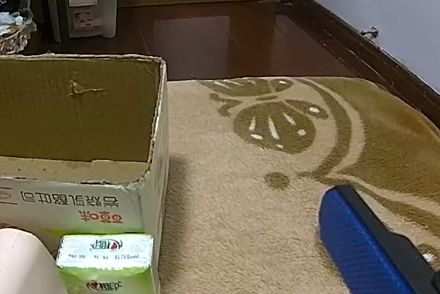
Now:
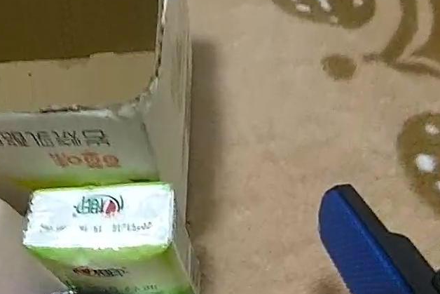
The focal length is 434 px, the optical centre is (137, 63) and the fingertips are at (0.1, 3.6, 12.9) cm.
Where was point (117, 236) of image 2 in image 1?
[117, 261]
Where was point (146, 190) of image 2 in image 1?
[136, 237]
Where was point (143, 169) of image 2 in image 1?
[136, 225]
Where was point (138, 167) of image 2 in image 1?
[133, 223]
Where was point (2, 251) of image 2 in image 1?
[39, 269]
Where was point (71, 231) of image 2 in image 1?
[88, 258]
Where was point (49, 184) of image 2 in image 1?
[73, 232]
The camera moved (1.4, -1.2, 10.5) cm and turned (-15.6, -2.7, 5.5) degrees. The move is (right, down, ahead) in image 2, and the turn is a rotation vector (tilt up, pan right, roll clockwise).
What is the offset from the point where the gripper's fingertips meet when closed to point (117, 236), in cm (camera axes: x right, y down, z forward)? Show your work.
Match in image 1: (117, 261)
Lens distortion: too large to triangulate
Depth by eye ≈ 13.5 cm
Right of the camera ≈ -0.7 cm
Down from the camera ≈ 5.7 cm
Offset = (right, down, depth) - fingertips = (-0.7, 5.7, 13.5) - (0.1, 3.6, 12.9) = (-0.8, 2.1, 0.6) cm
Would the fingertips close on that exact spot? no
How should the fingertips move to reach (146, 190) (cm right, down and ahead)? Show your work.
Match in image 1: (136, 237)
Lens distortion: too large to triangulate
Depth by eye ≈ 14.5 cm
Right of the camera ≈ 0.3 cm
Down from the camera ≈ 4.4 cm
Offset = (right, down, depth) - fingertips = (0.3, 4.4, 14.5) - (0.1, 3.6, 12.9) = (0.2, 0.8, 1.6) cm
Would the fingertips close on that exact spot? maybe
